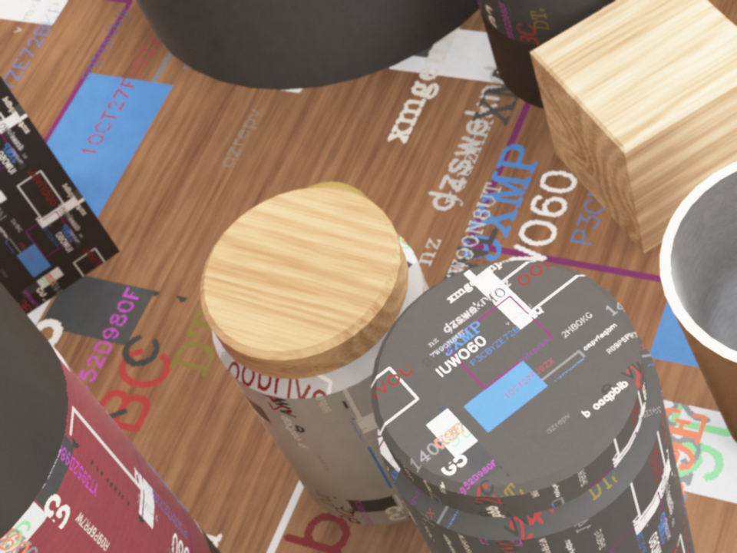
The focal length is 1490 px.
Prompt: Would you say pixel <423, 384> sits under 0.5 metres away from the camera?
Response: Yes.

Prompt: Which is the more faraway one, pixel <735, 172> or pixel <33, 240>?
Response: Pixel <33, 240>.

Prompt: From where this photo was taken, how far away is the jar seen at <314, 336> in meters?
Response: ~0.44 metres.

